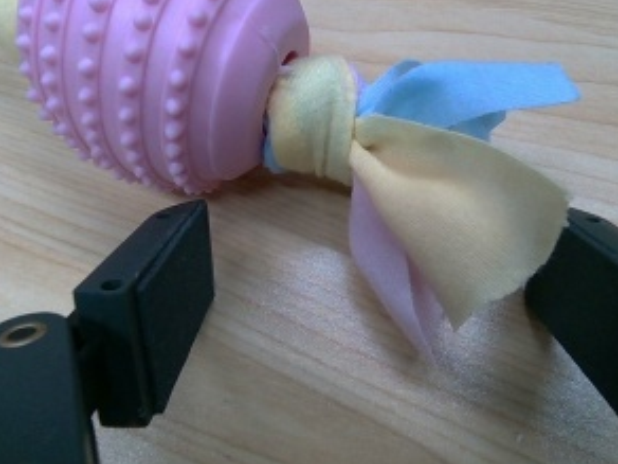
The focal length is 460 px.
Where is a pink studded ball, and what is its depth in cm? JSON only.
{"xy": [159, 41], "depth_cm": 7.3}
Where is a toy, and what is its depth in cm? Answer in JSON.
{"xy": [185, 94], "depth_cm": 7.6}
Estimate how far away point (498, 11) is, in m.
0.148
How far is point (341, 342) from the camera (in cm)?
9.7
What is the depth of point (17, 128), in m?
0.124
